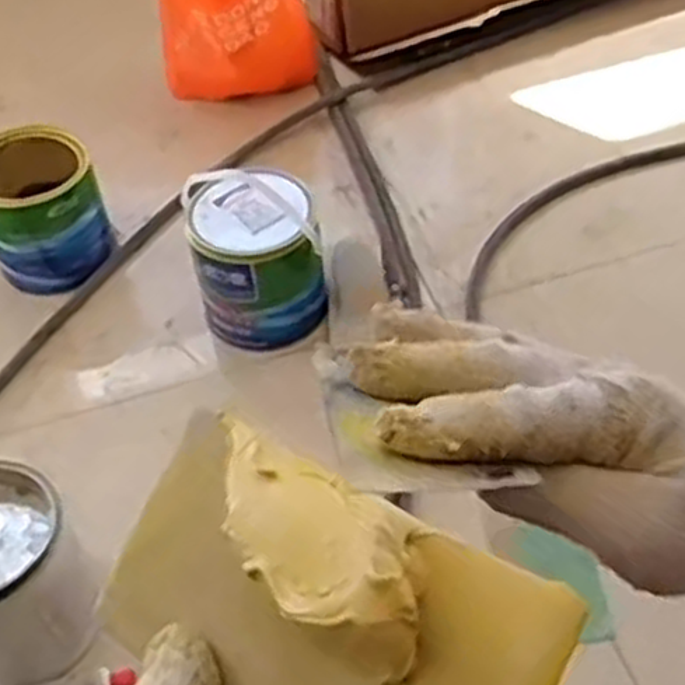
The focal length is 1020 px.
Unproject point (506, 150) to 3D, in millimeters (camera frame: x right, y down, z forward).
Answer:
(235, -275, 1451)

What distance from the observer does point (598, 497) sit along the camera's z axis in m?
0.373

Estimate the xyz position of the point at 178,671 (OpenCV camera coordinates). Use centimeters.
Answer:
(-5.1, 10.3, 32.3)

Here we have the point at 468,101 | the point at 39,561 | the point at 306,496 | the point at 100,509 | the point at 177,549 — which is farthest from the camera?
the point at 468,101

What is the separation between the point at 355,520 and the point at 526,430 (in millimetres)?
87

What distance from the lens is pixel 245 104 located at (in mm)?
1596

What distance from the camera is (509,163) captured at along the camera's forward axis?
56.62 inches

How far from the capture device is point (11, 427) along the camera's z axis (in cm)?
118.5

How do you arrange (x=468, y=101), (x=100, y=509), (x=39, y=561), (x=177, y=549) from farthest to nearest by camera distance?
(x=468, y=101), (x=100, y=509), (x=39, y=561), (x=177, y=549)

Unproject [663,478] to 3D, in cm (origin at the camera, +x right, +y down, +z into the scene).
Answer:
(11.7, 5.0, 37.3)

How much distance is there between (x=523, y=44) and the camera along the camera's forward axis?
1609 mm

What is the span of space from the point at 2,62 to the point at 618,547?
149.0 centimetres

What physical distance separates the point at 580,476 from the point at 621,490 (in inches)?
0.60

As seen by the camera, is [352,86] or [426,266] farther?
[352,86]

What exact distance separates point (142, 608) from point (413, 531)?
108mm

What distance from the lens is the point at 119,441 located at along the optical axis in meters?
1.160

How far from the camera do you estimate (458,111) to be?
1.467m

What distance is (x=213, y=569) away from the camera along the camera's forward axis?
13.98 inches

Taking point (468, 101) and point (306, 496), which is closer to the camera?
point (306, 496)

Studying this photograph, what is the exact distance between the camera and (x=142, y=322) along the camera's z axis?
4.206 ft

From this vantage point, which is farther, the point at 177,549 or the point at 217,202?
the point at 217,202

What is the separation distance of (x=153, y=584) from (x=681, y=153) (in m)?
1.286

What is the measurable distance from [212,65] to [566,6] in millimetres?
575
